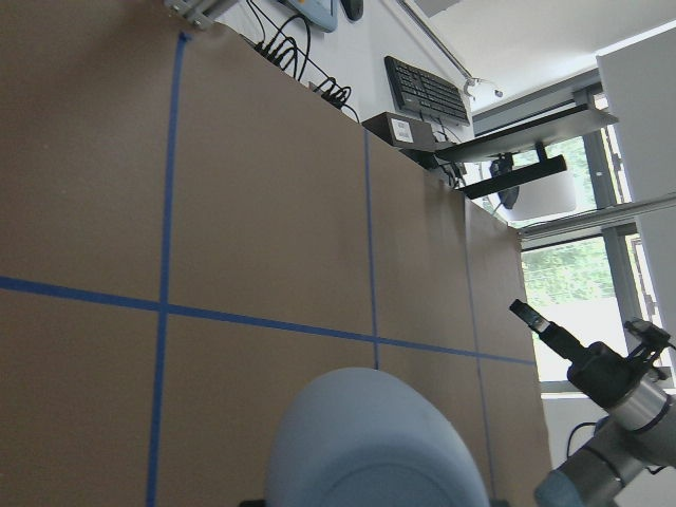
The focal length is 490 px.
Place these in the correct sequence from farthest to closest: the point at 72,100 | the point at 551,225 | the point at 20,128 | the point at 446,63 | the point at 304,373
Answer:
the point at 446,63 → the point at 551,225 → the point at 304,373 → the point at 72,100 → the point at 20,128

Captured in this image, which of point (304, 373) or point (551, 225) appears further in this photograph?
point (551, 225)

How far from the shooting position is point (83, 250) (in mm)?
473

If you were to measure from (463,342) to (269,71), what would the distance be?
68.7 cm

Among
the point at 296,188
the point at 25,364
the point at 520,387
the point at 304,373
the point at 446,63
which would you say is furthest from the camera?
the point at 446,63

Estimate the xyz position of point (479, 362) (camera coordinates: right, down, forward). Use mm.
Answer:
(320, 244, 1115)

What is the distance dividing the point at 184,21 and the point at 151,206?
0.260m

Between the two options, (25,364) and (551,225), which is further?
(551,225)

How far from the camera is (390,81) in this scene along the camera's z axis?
1.294m

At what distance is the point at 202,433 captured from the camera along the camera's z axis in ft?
1.752

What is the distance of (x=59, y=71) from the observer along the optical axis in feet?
1.599

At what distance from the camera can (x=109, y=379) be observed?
468 millimetres

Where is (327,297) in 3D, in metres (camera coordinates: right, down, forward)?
(-0.015, 0.064, 0.746)

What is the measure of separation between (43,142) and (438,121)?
1194 mm

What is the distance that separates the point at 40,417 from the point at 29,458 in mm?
33

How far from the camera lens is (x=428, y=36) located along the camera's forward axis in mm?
1559

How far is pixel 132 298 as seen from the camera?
503 millimetres

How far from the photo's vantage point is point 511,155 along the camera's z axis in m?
1.248

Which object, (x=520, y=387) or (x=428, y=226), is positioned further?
(x=520, y=387)

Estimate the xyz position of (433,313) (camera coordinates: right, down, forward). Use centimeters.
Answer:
(19.4, 11.7, 99.4)

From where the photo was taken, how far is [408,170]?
1.028 meters

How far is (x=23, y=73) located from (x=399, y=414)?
477 millimetres

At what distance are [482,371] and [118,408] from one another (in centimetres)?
85.4
